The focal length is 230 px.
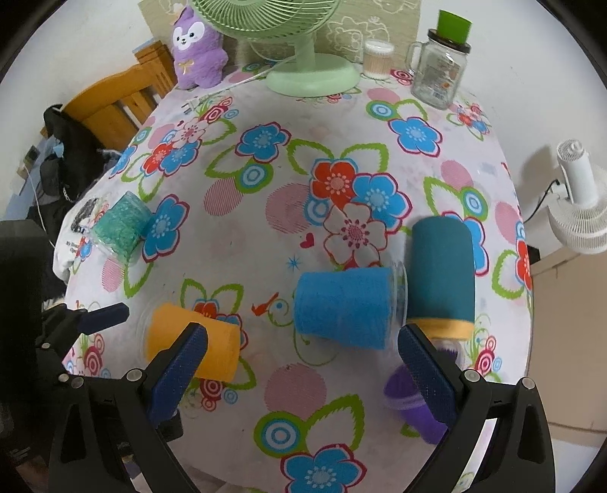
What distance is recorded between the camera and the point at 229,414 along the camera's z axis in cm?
19.0

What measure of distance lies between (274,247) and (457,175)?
0.257 metres

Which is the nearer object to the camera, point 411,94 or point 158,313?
point 158,313

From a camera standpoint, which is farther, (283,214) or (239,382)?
(283,214)

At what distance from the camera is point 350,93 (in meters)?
0.314

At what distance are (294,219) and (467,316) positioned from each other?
19.2cm

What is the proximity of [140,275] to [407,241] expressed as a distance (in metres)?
0.321

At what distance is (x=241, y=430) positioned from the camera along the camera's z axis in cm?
18.4

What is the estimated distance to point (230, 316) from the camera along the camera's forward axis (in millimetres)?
222

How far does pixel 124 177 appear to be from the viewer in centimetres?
31.2

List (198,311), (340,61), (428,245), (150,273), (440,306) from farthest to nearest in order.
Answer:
(340,61) > (150,273) > (198,311) > (428,245) > (440,306)

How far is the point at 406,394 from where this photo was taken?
0.144 m

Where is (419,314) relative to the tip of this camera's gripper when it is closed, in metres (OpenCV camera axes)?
(0.091, 0.007, 0.032)

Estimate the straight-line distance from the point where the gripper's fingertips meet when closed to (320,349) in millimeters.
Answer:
90

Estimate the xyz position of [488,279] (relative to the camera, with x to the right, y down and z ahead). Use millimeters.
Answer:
(213, 23, 204)

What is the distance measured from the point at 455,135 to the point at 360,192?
0.216 m

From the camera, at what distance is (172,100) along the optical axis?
37.7cm

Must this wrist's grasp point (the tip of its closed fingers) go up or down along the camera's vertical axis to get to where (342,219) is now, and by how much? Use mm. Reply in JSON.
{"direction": "up", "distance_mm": 79}

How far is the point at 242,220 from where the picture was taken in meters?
0.254

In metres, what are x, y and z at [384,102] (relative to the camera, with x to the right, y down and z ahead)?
(0.136, -0.255, 0.301)

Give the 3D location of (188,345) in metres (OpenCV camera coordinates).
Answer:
(-0.049, 0.038, 0.089)

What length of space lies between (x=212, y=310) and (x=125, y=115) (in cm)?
82.2

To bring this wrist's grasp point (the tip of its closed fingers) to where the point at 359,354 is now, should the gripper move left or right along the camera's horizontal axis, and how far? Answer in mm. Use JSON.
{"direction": "right", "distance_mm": 53}

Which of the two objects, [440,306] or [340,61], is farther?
[340,61]

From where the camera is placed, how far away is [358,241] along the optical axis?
0.232 m

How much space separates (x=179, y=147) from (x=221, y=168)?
115 millimetres

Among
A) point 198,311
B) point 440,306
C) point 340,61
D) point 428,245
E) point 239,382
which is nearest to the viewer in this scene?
point 440,306
